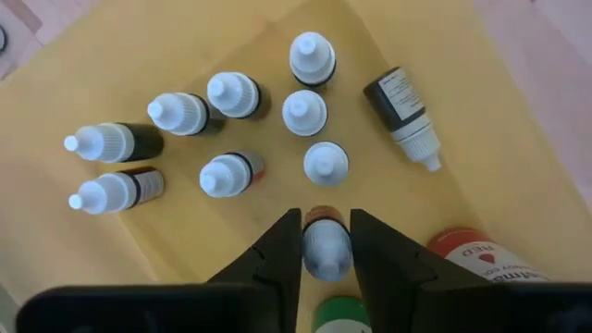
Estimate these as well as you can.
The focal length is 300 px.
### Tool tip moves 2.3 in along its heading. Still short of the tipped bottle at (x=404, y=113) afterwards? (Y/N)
N

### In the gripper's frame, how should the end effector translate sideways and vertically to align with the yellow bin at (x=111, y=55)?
The gripper should go 4.4 in left and 2.2 in up.

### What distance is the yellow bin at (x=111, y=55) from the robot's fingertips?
approx 5.7 in

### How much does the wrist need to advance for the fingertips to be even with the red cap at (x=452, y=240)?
0.9 in forward.

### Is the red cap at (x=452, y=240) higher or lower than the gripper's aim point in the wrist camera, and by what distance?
It's 1.0 in down.

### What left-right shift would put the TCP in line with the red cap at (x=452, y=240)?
Close to 2.5 in right.

